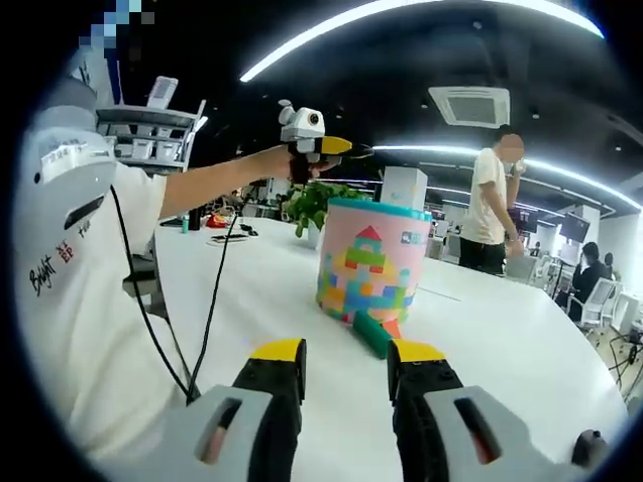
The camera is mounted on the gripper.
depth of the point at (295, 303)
0.39 meters or so.
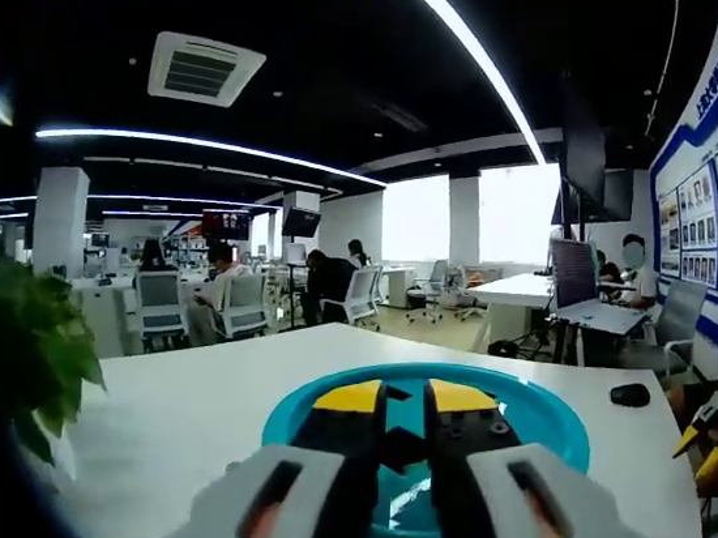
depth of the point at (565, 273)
0.69 meters or so.
